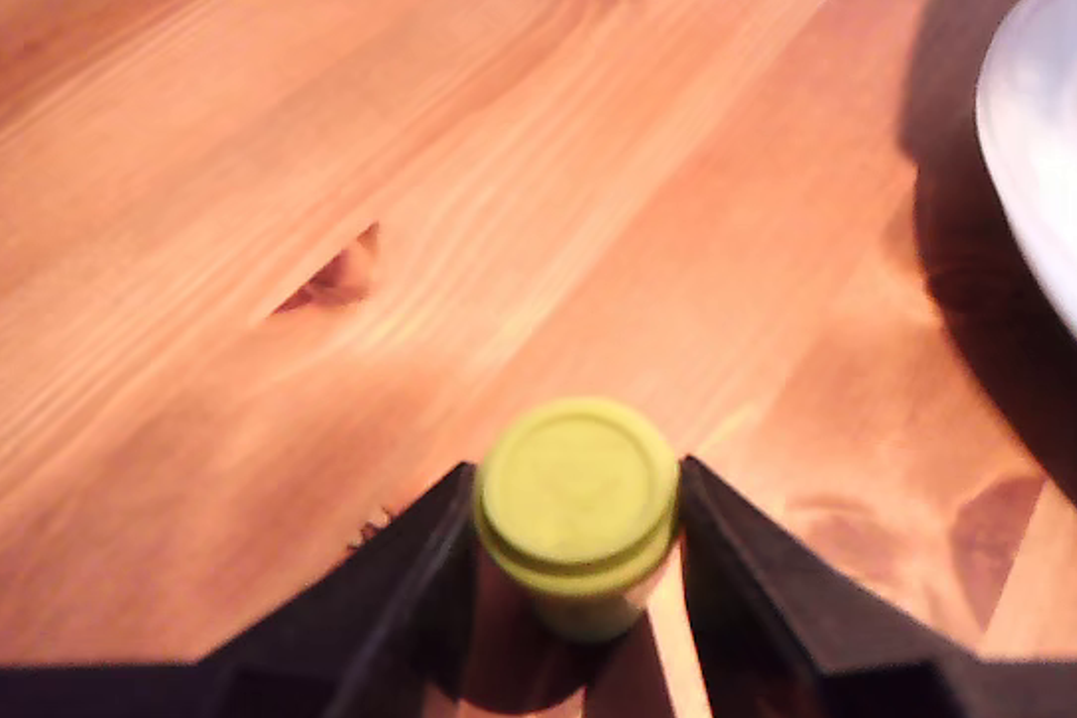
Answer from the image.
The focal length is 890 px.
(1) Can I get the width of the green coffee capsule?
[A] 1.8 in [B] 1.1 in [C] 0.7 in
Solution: B
